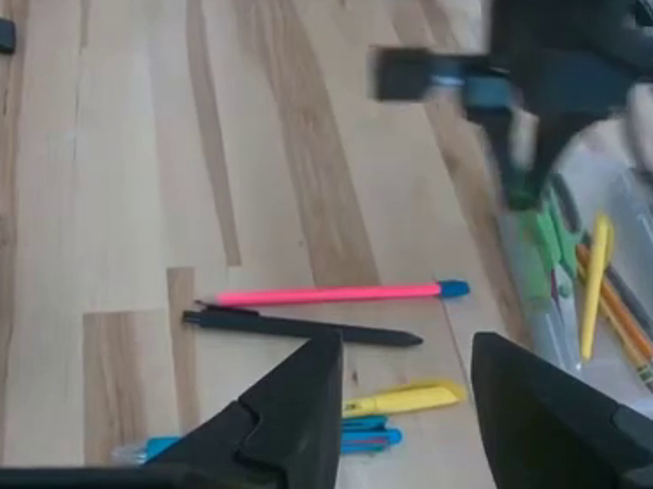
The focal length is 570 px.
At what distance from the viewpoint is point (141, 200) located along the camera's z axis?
348 mm

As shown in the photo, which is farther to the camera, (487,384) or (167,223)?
(167,223)

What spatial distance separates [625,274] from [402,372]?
0.740 feet

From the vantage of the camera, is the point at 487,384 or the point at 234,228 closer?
the point at 487,384

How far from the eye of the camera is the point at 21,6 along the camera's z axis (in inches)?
15.70

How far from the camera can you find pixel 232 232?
35.8cm

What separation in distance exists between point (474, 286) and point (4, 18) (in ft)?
1.177

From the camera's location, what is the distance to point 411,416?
1.086 ft

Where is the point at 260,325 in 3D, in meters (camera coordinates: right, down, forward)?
(-0.037, 0.046, 0.325)

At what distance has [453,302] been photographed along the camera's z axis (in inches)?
15.21

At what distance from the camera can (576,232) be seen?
1.435 ft

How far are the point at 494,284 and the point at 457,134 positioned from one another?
0.478 ft

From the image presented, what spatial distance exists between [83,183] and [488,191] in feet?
0.974

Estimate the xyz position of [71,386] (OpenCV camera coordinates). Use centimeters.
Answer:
(-12.3, 6.9, 28.1)

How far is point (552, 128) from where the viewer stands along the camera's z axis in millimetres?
306

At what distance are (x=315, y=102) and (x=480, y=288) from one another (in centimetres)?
18.9

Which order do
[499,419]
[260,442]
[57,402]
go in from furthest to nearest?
[57,402]
[499,419]
[260,442]

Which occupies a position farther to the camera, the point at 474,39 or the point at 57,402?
the point at 474,39

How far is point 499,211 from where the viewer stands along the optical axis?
1.424 feet

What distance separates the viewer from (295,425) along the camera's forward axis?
0.226 ft

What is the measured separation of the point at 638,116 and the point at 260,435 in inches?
26.24

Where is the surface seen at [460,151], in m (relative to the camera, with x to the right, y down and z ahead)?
(0.113, -0.077, 0.472)

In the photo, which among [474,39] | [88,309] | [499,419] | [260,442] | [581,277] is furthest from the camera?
[474,39]
